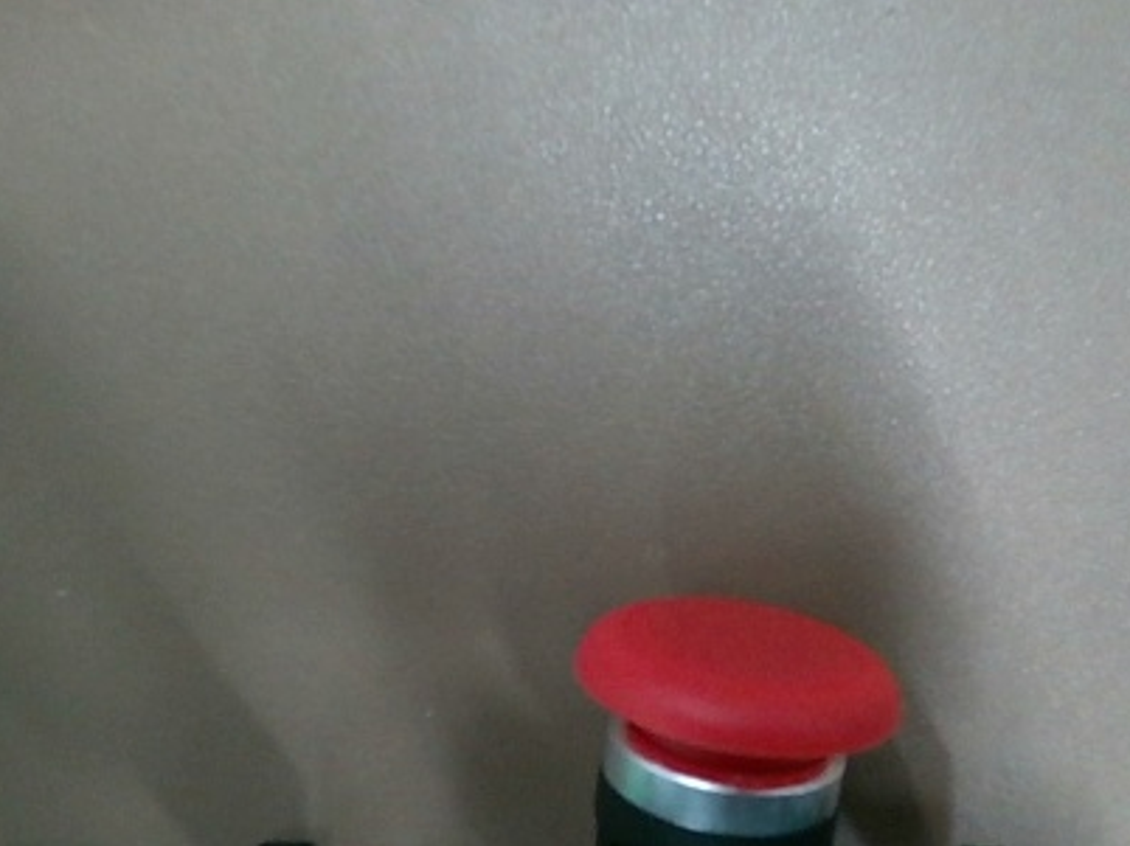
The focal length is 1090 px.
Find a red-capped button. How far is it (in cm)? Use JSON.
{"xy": [735, 695], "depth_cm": 12.0}
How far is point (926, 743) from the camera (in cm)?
15.0
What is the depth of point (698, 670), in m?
0.123
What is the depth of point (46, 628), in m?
0.146
